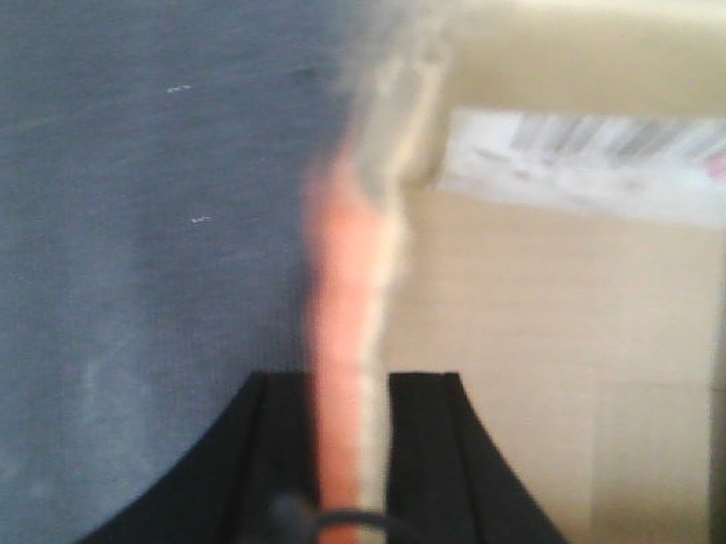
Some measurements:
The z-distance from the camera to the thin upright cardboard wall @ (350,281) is 22.7 centimeters.
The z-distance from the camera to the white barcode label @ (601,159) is 13.7 centimeters.
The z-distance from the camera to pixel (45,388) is 25.9 centimeters.
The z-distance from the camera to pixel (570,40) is 10.1 centimeters.
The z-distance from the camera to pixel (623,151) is 12.8 centimeters.
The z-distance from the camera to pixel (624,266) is 24.3 centimeters.
